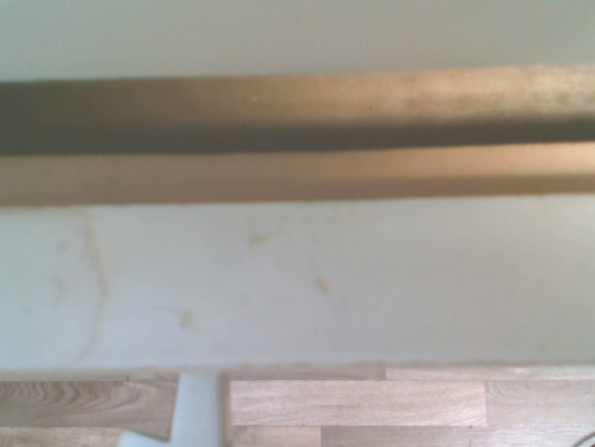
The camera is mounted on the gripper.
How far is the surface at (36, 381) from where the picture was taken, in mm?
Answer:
It's roughly 877 millimetres from the lens.
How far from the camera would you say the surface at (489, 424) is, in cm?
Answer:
About 85.0 centimetres.
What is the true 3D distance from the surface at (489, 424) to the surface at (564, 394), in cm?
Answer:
About 12.3 centimetres, straight-line.
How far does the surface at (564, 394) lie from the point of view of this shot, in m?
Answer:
0.857 metres, roughly.
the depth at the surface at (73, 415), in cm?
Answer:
86.5 centimetres, roughly.
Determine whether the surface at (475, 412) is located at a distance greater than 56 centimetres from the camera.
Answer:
yep
